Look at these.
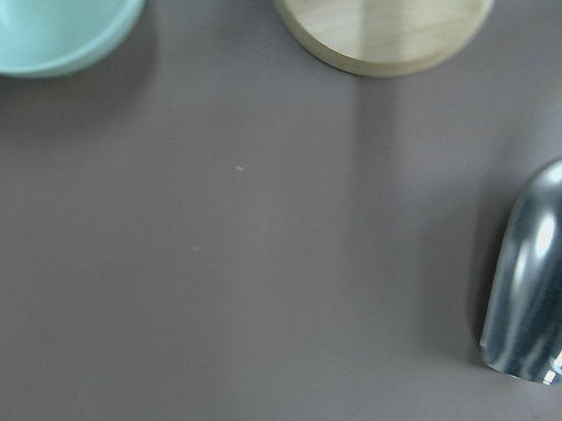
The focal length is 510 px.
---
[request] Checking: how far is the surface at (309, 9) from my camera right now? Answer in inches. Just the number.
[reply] 12.6
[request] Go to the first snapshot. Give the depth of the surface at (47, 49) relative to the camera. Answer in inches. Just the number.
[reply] 12.7
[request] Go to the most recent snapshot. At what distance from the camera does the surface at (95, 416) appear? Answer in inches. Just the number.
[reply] 12.4
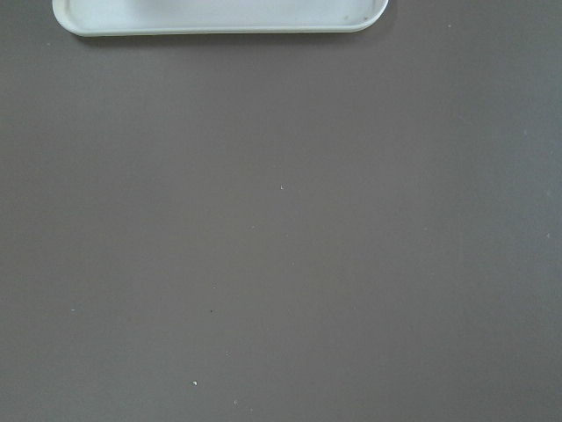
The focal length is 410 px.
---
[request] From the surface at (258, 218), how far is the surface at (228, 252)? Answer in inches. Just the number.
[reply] 1.5
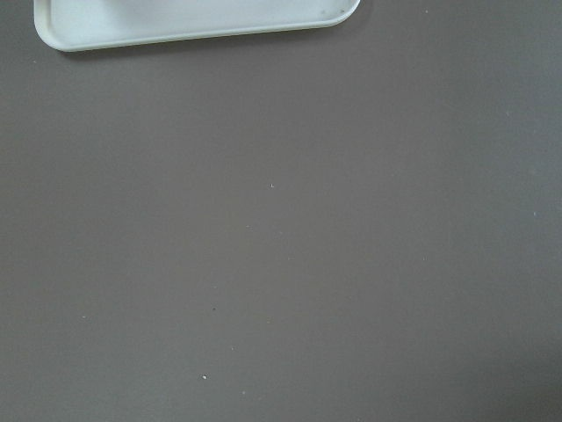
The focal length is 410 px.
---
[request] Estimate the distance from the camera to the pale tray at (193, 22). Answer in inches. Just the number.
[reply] 14.7
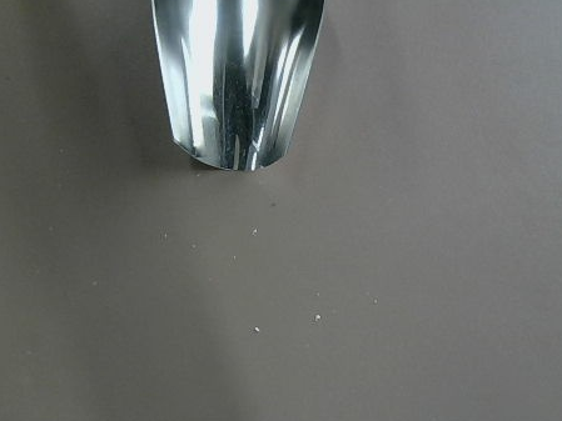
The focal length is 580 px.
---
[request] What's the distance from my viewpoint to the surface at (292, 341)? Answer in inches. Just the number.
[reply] 14.4
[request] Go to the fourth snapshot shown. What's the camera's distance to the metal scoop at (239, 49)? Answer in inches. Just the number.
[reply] 13.4
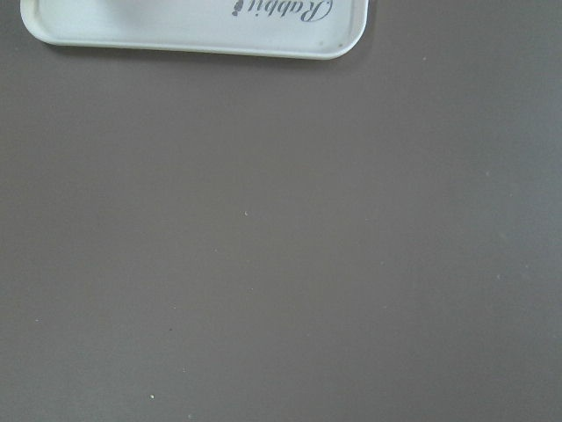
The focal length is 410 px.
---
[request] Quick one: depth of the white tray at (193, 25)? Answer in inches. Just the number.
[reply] 14.3
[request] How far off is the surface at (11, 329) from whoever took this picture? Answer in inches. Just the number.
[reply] 14.5
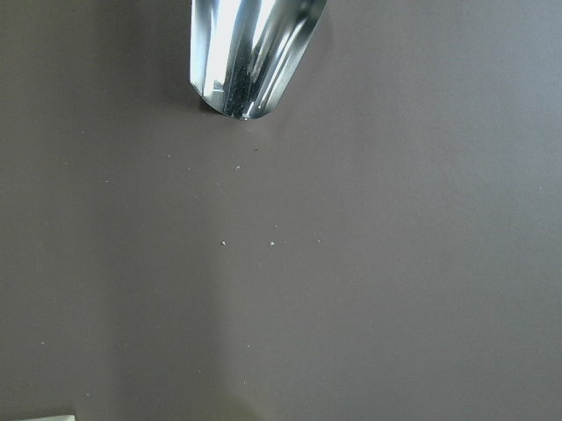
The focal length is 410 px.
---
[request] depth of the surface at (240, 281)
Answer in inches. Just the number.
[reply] 13.2
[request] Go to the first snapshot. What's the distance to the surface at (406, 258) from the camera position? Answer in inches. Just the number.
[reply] 12.7
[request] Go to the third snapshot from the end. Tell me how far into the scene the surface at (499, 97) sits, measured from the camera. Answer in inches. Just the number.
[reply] 14.0
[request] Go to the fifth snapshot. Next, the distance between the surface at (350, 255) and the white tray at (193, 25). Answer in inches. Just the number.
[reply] 9.7
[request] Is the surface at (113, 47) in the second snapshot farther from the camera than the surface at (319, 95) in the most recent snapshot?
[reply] Yes
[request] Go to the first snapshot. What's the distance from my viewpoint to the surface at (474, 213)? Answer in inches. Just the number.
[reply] 12.8
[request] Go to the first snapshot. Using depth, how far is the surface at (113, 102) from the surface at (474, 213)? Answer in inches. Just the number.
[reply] 9.5
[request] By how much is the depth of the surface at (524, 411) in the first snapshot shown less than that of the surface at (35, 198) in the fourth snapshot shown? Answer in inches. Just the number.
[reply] 2.3
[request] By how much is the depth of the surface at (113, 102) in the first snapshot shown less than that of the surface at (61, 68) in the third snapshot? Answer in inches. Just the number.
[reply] 2.5
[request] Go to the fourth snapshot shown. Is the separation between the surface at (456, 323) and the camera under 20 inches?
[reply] Yes
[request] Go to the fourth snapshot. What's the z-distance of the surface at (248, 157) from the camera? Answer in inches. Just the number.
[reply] 14.0
